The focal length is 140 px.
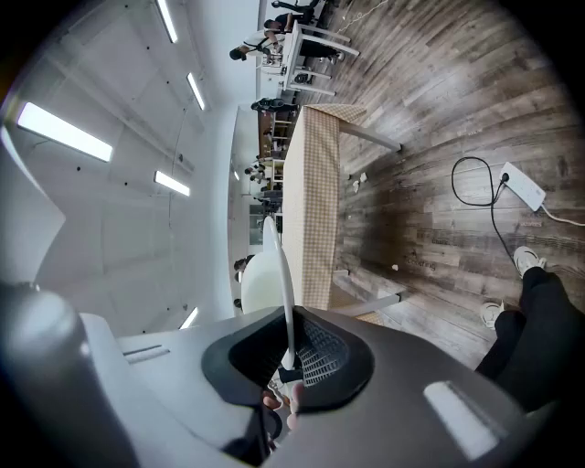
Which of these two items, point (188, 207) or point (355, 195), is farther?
point (188, 207)

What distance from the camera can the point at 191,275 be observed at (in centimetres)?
377.8

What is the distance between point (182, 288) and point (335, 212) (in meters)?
4.861

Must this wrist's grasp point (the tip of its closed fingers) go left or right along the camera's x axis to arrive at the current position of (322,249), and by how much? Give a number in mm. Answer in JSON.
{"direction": "right", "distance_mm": 141}

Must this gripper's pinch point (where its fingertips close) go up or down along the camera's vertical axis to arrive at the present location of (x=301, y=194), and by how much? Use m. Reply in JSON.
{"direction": "up", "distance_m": 0.259}

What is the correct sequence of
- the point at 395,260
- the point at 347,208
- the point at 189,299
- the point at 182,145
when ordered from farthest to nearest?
the point at 189,299, the point at 182,145, the point at 347,208, the point at 395,260

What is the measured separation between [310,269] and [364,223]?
3.027 feet

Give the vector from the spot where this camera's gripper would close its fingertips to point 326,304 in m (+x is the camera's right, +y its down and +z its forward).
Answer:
(0.175, 0.299, 0.549)

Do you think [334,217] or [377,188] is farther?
[377,188]

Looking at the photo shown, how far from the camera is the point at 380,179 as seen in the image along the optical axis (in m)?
1.017

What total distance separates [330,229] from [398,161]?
2.735ft

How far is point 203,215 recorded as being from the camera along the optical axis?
12.514 feet

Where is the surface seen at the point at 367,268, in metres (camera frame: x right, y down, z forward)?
(0.709, 0.307, 1.212)

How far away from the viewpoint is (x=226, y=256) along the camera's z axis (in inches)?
158.15

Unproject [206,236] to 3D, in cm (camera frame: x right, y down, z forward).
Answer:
(-273.8, -0.4, 386.0)

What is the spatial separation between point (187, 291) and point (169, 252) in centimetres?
151.5

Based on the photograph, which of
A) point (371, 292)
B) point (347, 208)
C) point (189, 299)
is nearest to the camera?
point (371, 292)

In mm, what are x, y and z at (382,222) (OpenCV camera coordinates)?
(742, -116, 1035)

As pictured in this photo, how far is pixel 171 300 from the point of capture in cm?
272.8

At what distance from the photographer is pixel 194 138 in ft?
10.756

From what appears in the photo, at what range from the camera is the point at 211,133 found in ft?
11.993

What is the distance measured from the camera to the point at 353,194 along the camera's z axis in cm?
142.3

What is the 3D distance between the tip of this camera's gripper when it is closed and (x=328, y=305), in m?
0.651

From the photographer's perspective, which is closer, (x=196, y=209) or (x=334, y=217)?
(x=334, y=217)

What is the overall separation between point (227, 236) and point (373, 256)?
157.17 inches

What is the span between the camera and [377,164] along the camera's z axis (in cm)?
102.5

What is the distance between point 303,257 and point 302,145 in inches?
21.88
